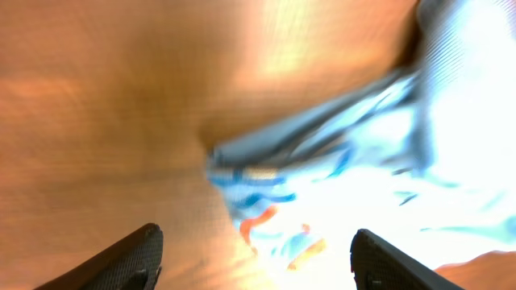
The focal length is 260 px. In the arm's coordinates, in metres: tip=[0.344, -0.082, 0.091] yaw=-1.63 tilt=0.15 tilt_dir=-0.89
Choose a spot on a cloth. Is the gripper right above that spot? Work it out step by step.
Cloth: pixel (395, 155)
Going straight down, the gripper lands at: (242, 142)
Offset right in the picture ≈ 0.118 m
Offset up in the picture ≈ -0.012 m
Picture right, in the arm's axes = (cos(yaw), sin(yaw)) = (cos(-1.63), sin(-1.63)) = (-0.059, -0.998)
Picture up, in the arm's axes = (-sin(yaw), cos(yaw)) = (0.998, -0.059)
Move = offset right × picture right + offset up × picture up = 0.118 × (-0.059, -0.998) + (-0.012) × (0.998, -0.059) = (-0.019, -0.117) m
Target = tip + move = (0.344, -0.082) + (-0.019, -0.117) = (0.325, -0.199) m
Distance to move = √((-0.019)² + (-0.117)²) = 0.119 m
Lined up (within 0.02 m)? 0.119 ≥ 0.02, so no
